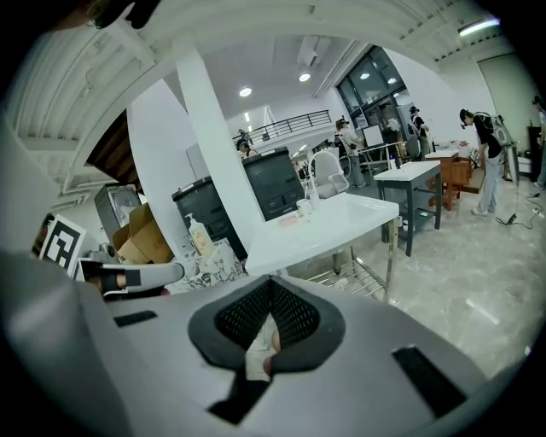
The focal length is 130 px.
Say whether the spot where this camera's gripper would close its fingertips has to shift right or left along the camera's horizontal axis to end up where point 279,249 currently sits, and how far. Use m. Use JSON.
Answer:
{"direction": "right", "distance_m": 0.036}

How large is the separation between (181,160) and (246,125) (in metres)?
5.113

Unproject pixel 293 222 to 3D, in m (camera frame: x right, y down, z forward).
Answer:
(0.133, 0.051, 0.786)

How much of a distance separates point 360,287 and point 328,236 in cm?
82.3

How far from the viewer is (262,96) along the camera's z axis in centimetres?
469.9

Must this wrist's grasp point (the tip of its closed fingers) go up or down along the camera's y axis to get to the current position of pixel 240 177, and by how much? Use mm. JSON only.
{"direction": "up", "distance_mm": 295}

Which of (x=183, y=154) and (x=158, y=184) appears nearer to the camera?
(x=158, y=184)

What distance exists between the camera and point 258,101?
4.840m

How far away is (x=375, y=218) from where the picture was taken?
445mm

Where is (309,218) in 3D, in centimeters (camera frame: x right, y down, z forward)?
(21.6, 2.8, 73.6)

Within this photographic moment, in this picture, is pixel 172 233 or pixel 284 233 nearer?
pixel 284 233

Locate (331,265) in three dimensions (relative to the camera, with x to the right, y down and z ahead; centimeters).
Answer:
(58.5, 50.5, 116.2)

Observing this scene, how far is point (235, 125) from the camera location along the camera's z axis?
17.686ft

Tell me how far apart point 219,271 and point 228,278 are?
0.292ft

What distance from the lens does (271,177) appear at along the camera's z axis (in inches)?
45.73

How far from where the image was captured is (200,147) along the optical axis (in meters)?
0.757

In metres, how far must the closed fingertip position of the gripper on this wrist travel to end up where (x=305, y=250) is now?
0.376

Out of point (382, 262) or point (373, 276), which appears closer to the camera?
point (373, 276)

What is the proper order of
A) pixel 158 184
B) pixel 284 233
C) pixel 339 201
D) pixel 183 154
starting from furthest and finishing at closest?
pixel 183 154 > pixel 158 184 > pixel 339 201 > pixel 284 233

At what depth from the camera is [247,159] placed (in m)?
1.045

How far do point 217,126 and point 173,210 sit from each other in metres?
1.086

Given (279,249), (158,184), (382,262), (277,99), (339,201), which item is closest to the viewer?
(279,249)

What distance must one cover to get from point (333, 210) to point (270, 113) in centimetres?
676.9

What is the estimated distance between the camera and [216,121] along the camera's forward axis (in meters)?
0.725

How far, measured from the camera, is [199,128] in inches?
28.48

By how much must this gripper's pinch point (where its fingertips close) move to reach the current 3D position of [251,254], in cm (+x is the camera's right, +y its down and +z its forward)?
(-8.7, 12.8, 44.6)

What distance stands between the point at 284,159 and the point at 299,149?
562.4 cm
